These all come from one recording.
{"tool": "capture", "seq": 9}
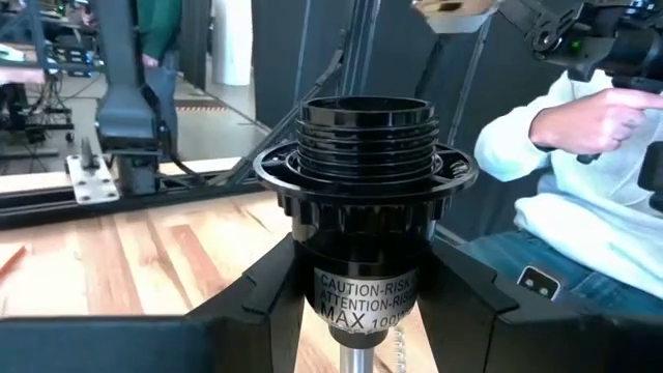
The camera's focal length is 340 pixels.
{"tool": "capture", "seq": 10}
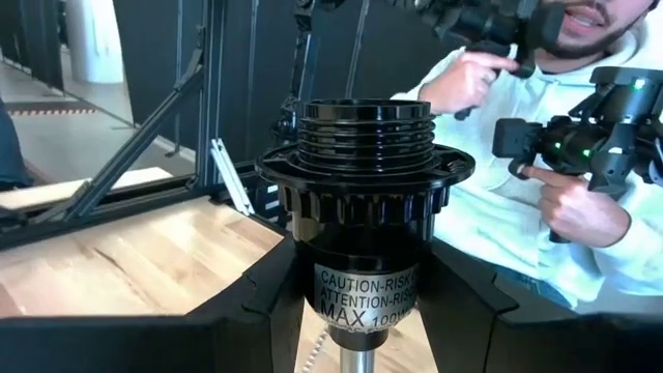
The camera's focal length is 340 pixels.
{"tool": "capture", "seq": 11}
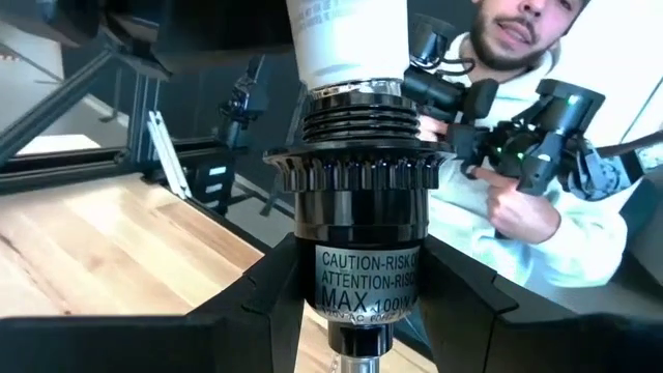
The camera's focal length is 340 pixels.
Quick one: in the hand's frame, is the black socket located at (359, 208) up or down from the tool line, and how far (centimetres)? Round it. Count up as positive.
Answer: 2
